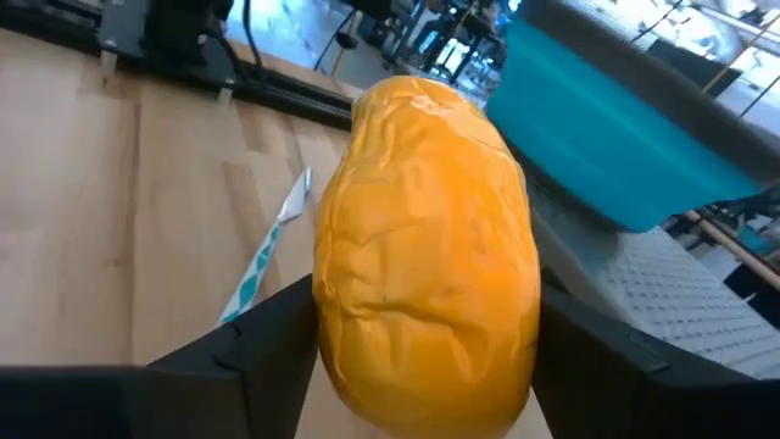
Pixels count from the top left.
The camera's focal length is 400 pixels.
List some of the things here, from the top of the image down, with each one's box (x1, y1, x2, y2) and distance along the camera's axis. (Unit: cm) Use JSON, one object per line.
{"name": "knife with patterned handle", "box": [218, 167, 312, 326], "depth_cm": 24.8}
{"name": "white perforated board", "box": [526, 173, 780, 379], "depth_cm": 20.7}

